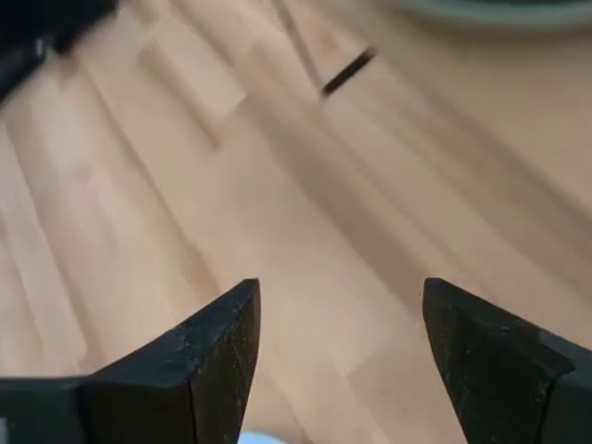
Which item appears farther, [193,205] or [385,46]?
[193,205]

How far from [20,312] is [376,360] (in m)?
0.376

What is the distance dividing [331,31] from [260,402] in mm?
348

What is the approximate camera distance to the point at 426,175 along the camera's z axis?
314 mm

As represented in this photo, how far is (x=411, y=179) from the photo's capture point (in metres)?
0.318

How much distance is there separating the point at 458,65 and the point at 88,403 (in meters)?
0.180

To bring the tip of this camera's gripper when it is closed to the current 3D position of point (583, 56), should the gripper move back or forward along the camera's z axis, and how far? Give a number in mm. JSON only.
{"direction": "forward", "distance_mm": 41}

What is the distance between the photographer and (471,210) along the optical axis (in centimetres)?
29.3

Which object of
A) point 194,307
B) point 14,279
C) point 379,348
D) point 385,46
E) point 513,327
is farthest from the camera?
point 14,279

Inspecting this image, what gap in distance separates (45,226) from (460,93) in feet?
1.516

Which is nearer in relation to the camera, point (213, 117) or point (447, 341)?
point (447, 341)

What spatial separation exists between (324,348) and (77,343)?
9.74 inches

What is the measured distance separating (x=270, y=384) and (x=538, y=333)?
0.262 metres

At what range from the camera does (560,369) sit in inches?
2.32

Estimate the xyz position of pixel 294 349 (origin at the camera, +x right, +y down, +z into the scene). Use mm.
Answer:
(-1, 98, 307)

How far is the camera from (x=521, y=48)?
0.160 metres

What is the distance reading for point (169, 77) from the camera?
46.5 centimetres

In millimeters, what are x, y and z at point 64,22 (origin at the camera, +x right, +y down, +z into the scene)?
(-312, -269, 549)

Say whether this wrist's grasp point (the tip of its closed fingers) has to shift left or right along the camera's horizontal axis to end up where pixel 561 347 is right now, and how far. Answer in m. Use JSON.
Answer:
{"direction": "right", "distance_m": 0.031}

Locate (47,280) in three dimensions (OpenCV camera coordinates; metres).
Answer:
(-0.262, 0.062, 0.428)

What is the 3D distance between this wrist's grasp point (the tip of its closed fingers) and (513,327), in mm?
44

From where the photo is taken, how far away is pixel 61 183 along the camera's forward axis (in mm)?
473

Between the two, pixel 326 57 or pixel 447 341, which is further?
pixel 326 57

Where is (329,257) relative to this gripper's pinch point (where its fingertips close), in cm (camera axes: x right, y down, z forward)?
(1.3, 0.9, 21.2)

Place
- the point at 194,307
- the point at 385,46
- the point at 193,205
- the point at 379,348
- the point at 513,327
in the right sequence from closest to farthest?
the point at 513,327
the point at 385,46
the point at 379,348
the point at 194,307
the point at 193,205

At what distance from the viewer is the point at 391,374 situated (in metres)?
0.275

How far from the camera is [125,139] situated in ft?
1.498
